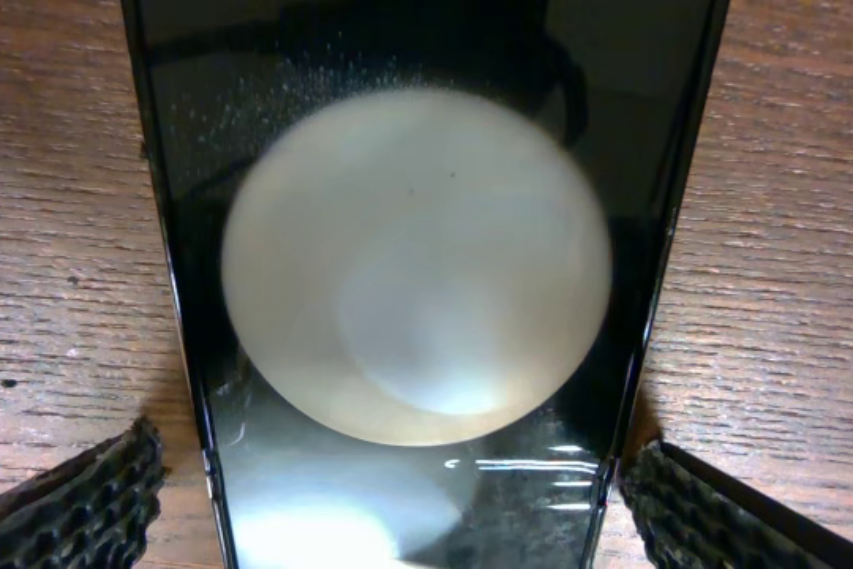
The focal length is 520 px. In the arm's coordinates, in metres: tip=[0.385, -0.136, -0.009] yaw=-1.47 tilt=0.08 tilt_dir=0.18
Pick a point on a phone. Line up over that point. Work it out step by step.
Phone: pixel (330, 500)
Where the gripper would land: (402, 466)
Gap right in the image ~ -0.013 m
Gap up in the image ~ -0.009 m
Image right, in the arm's axes = (cos(yaw), sin(yaw)) = (cos(-1.47), sin(-1.47)) = (0.101, -0.995)
Image up, in the arm's axes = (-sin(yaw), cos(yaw)) = (0.995, 0.101)
Move = gap right * image right + gap up * image up = -0.013 * (0.101, -0.995) + (-0.009) * (0.995, 0.101) = (-0.010, 0.012) m
Target = tip + move = (0.385, -0.136) + (-0.010, 0.012) = (0.375, -0.124) m
Distance to move = sqrt((-0.010)**2 + 0.012**2) = 0.016 m
Lined up before the move (within 0.02 m)? 0.016 < 0.02, so yes
